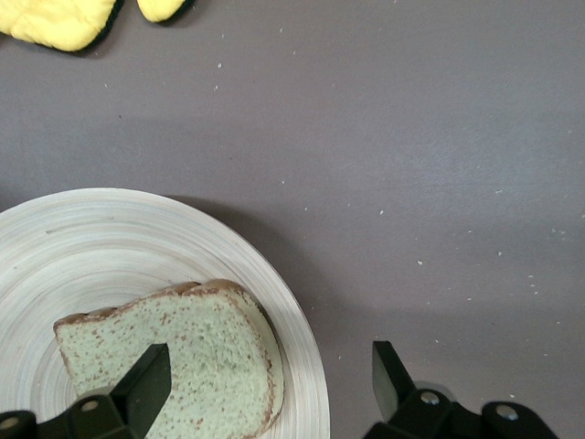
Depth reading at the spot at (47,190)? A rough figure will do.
Approximately 27 centimetres
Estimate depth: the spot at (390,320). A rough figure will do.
Approximately 26 centimetres
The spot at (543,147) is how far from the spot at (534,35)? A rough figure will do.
Approximately 8 centimetres
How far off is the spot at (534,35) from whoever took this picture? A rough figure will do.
Approximately 24 centimetres
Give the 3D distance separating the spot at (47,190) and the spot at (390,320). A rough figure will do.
Approximately 27 centimetres
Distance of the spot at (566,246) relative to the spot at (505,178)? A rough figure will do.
Approximately 6 centimetres
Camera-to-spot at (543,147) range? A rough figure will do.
Approximately 24 centimetres
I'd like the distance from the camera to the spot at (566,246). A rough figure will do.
Approximately 25 centimetres
